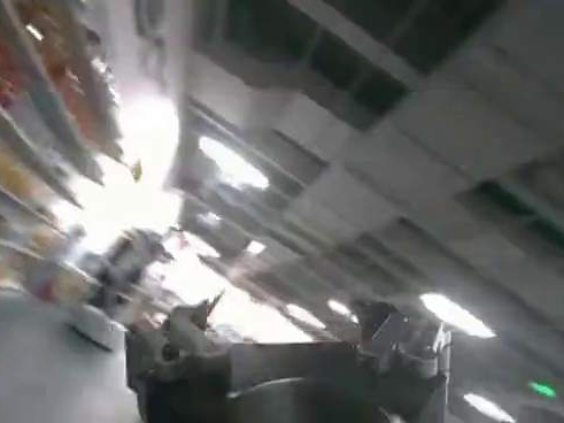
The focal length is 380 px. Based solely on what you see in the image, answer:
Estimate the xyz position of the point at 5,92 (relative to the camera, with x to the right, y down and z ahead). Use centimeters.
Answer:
(-151.8, -65.1, 201.6)

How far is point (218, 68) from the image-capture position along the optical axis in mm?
5387

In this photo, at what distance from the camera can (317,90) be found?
486.3 cm

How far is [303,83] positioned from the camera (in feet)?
16.08

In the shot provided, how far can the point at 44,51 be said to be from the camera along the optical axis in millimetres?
2047

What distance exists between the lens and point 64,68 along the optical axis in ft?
7.57

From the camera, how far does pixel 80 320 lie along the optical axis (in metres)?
4.48

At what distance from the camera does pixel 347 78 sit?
4.55 m

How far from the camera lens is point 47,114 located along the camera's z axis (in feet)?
8.61

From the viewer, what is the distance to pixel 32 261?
13.261 feet
